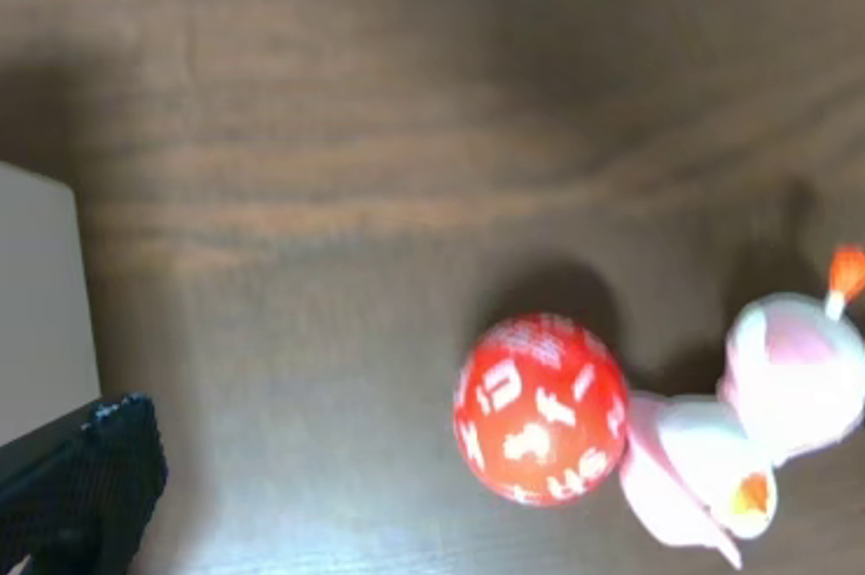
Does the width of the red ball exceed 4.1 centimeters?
Yep

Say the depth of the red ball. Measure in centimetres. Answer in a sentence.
The camera is separated from the red ball by 25.0 centimeters.

